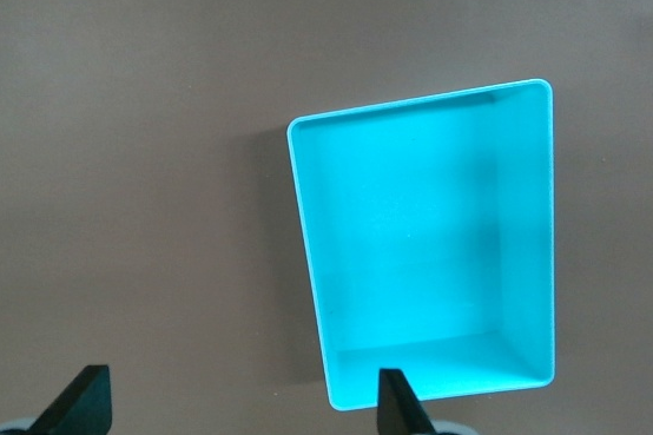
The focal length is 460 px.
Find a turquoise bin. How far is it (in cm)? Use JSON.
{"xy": [512, 129], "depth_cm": 48.4}
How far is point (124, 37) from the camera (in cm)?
50.3
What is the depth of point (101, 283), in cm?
57.6
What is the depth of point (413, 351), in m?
0.570
